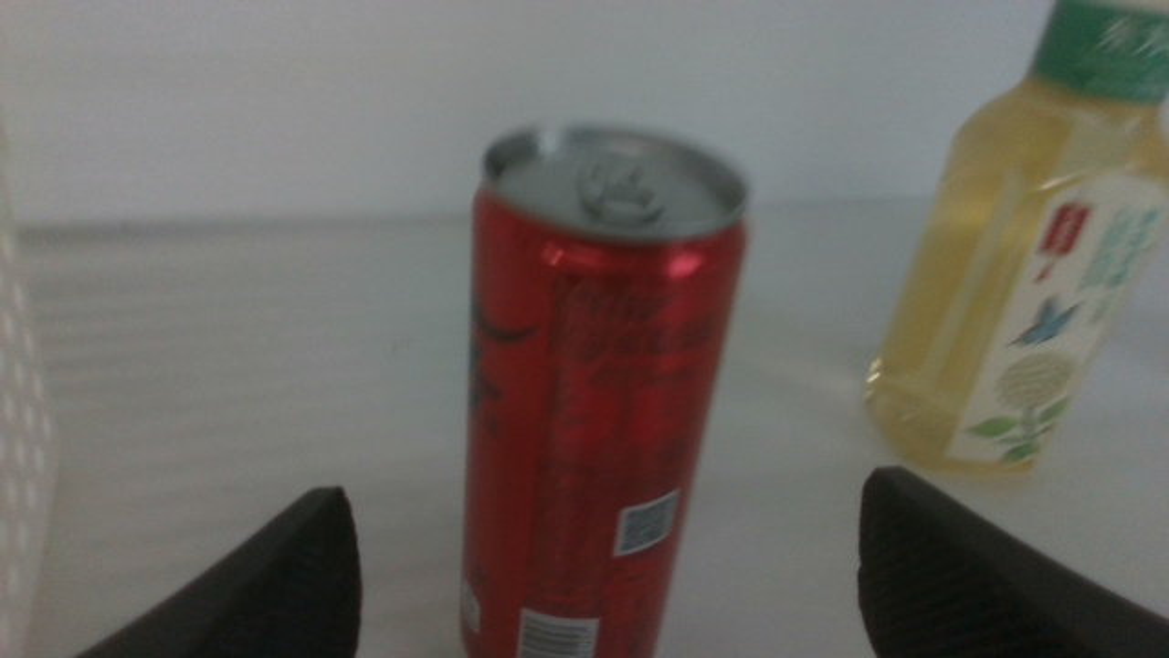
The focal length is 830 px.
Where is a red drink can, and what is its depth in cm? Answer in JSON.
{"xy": [603, 386], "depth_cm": 16.7}
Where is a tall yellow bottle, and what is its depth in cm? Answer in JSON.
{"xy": [1014, 275], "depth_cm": 27.7}
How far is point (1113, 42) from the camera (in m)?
0.243
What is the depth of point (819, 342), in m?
0.412
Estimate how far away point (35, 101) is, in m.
0.387
